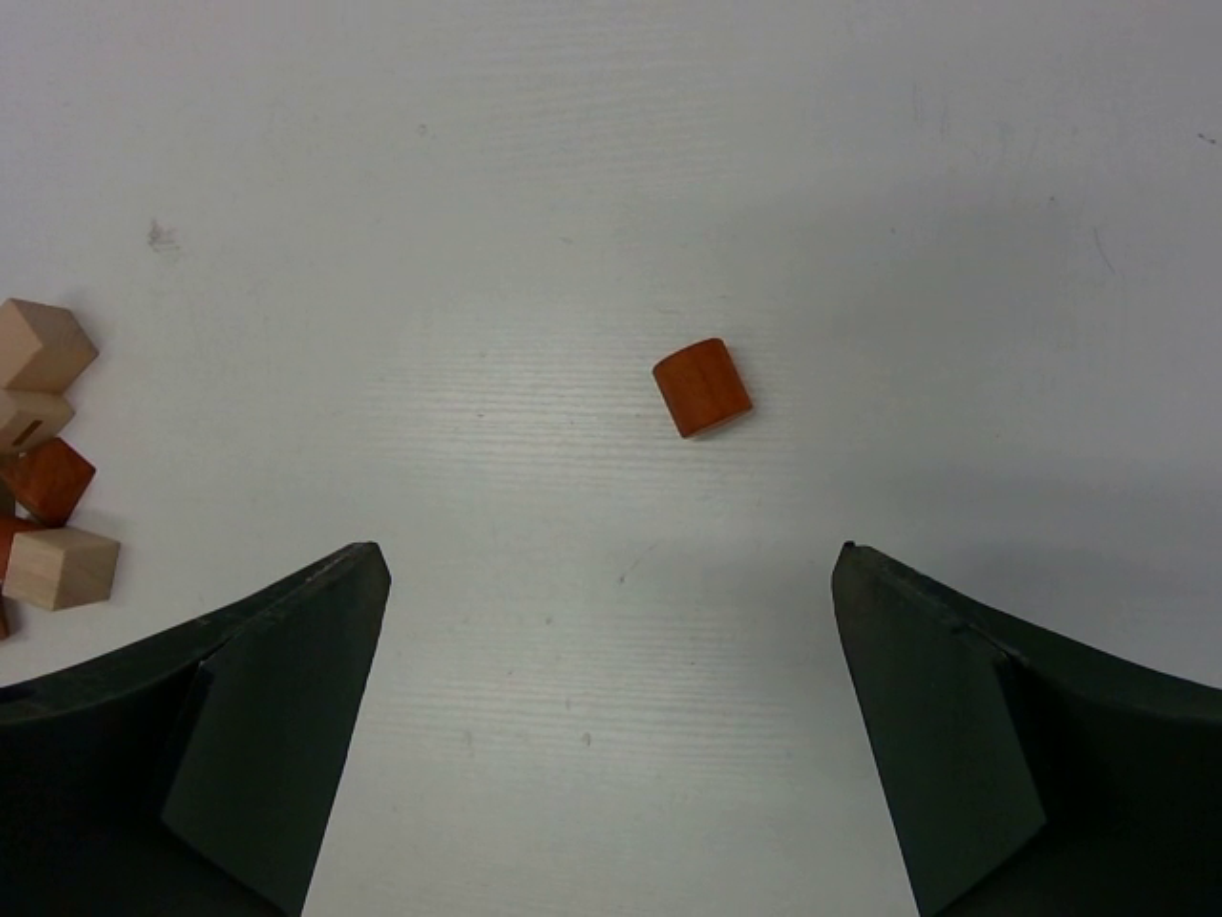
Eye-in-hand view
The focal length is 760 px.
Query: i wonder if the lone reddish-brown block seen at (701, 386) is wider than 4.7 cm
(Y/N)
Result: N.
Query: Give an estimate of the distance between the block group seen at (48, 478) and the lone reddish-brown block seen at (701, 386). Measure in centimetres.
Result: It's about 31.1 cm.
Query: What distance separates the block group seen at (48, 478) from the camera, in centimetres?
Result: I'd say 35.3 cm.
Query: Please report the distance between the lens and the lone reddish-brown block seen at (701, 386). Measure in centimetres.
Result: It's about 27.3 cm away.
